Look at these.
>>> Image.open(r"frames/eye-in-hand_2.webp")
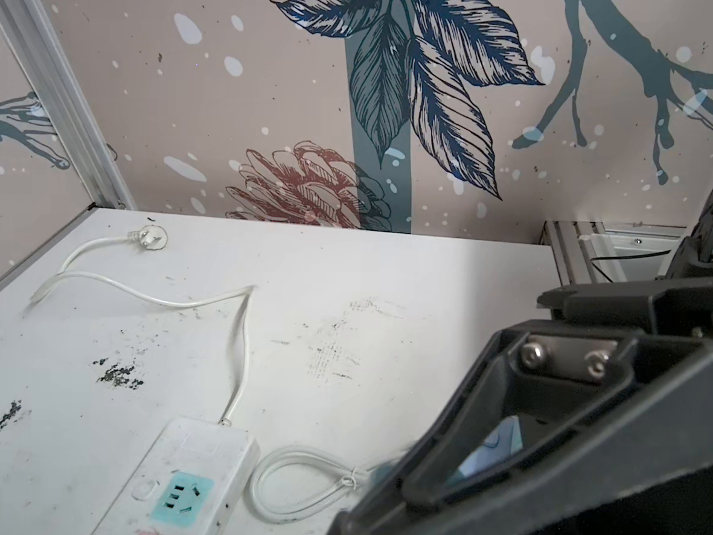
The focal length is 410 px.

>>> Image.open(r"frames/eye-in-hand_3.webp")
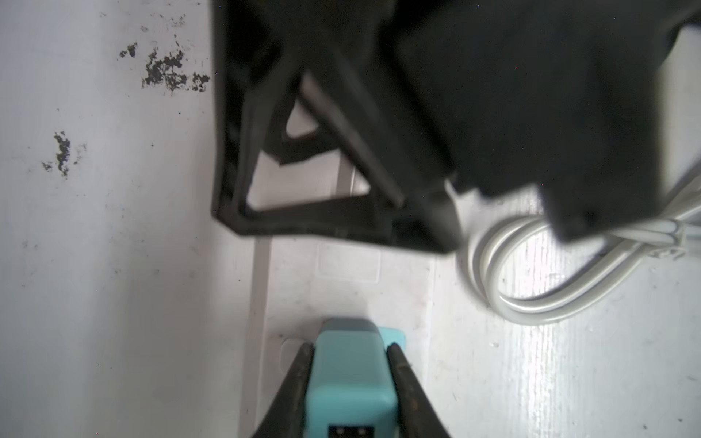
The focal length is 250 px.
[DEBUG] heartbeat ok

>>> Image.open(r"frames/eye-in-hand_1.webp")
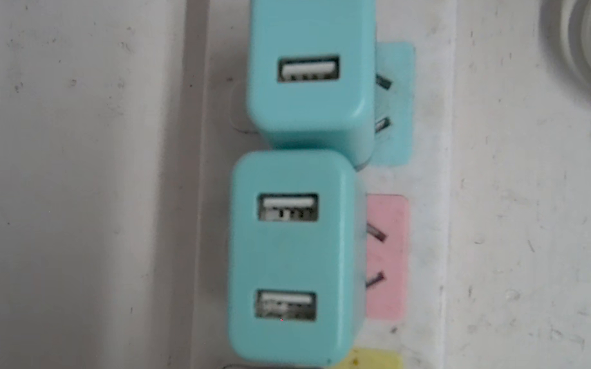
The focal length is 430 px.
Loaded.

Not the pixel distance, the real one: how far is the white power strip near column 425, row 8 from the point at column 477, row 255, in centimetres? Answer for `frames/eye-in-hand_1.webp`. 7.7 centimetres.
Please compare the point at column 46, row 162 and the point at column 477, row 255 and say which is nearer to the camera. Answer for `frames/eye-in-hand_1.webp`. The point at column 477, row 255.
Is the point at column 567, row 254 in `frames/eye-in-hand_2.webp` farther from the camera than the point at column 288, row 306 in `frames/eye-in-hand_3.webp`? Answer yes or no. Yes.
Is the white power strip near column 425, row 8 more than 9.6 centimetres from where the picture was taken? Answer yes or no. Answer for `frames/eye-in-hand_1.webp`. Yes.
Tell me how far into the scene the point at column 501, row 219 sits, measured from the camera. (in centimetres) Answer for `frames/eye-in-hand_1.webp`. 14.8 centimetres.
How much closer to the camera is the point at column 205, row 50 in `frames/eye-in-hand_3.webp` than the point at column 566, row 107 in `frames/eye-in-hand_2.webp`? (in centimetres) 35.1 centimetres.
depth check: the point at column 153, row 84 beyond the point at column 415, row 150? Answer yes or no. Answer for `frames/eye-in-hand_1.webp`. Yes.
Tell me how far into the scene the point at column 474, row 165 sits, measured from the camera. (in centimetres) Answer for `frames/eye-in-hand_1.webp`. 15.2 centimetres.
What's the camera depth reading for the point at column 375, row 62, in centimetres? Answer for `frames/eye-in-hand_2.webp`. 53.1 centimetres.
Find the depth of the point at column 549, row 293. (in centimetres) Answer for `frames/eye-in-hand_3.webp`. 13.1 centimetres.
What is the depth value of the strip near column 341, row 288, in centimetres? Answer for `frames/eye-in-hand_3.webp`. 11.2 centimetres.
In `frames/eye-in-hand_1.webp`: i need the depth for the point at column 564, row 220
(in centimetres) 14.4 centimetres.
